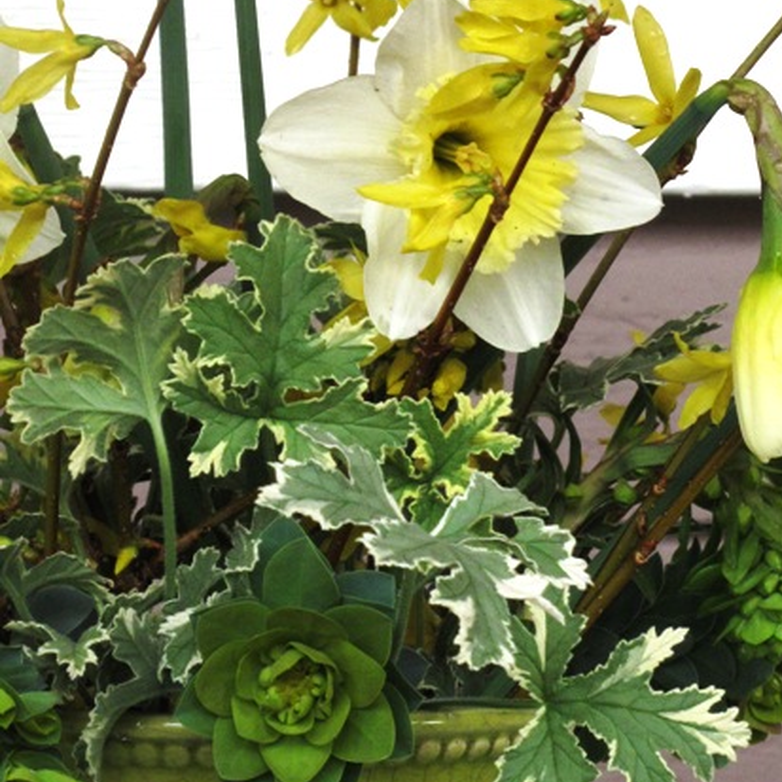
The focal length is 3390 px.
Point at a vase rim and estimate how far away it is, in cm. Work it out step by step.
Pixel: (428, 735)
Edge pixels: (106, 743), (521, 728)
Apparent size = √((521 - 106)² + (743 - 728)²) = 415 px
Real size ≈ 9.7 cm
Distance = focal length × real size / apparent size = 3390 × 9.7 / 415 = 79.2 cm
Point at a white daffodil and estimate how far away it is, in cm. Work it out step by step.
Pixel: (453, 178)
Edge pixels: (305, 93), (616, 230)
Apparent size = √((616 - 305)² + (230 - 93)²) = 340 px
Real size ≈ 8.0 cm
Distance = focal length × real size / apparent size = 3390 × 8.0 / 340 = 79.8 cm
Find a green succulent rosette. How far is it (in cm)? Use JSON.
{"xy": [300, 676], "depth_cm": 76.8}
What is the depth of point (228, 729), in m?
0.76
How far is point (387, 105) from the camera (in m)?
0.80
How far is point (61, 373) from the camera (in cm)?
78.2
